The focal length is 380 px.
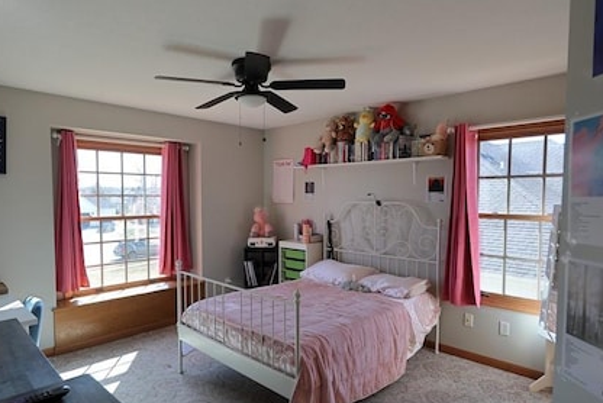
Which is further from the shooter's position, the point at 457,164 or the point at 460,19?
the point at 457,164

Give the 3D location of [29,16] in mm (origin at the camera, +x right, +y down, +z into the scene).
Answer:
(-1408, -951, 1938)

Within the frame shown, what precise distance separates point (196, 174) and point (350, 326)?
2832mm

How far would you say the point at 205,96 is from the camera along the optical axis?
3528 millimetres

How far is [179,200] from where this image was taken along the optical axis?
4491 mm

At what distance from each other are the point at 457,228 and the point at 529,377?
134 centimetres

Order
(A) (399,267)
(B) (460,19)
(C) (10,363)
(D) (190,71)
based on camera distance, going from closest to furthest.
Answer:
(C) (10,363) < (B) (460,19) < (D) (190,71) < (A) (399,267)

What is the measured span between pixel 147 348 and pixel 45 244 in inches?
53.6

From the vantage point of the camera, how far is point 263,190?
17.2 ft

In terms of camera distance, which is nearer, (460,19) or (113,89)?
(460,19)

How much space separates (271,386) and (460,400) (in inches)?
57.2

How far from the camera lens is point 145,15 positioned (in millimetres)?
1957

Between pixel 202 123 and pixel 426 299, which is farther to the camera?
pixel 202 123

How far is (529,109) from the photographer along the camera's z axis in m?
3.21

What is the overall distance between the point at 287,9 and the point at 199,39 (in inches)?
24.4

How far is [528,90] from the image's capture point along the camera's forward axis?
10.6 ft

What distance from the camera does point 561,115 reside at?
3019mm

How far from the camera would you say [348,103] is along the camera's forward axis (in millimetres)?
3906

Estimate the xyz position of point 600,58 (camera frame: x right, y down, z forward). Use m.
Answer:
(0.66, -0.32, 0.90)

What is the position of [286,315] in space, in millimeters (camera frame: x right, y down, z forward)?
(-119, 841, 2776)

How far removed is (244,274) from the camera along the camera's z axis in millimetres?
4955

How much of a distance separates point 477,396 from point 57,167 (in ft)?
13.7

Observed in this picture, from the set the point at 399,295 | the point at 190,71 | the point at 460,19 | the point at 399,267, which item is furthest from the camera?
the point at 399,267
